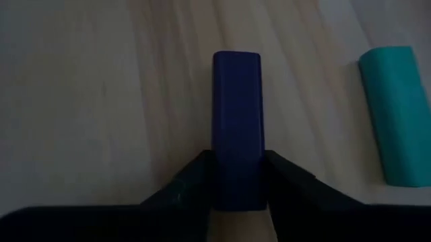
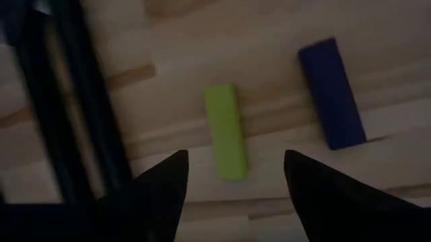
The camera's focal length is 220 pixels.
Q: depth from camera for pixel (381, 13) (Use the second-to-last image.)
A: approx. 12.7 cm
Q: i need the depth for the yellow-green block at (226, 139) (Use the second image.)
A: approx. 17.5 cm
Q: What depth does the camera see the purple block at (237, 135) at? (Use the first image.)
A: approx. 9.5 cm
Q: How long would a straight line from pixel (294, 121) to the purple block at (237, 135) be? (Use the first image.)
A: approx. 3.3 cm
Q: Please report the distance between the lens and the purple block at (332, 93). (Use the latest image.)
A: approx. 14.8 cm
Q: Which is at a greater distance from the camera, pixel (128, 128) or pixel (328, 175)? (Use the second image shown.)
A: pixel (128, 128)
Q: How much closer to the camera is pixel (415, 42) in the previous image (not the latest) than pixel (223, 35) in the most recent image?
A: 4.5 cm
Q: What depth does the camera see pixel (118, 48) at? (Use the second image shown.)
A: approx. 19.7 cm
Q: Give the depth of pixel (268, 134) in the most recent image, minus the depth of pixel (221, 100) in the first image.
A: 7.7 cm
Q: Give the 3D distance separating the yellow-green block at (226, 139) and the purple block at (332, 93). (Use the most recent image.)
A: approx. 8.3 cm
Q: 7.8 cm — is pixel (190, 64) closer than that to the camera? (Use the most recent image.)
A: no
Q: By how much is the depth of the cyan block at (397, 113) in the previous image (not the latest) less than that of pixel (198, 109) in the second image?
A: 8.1 cm
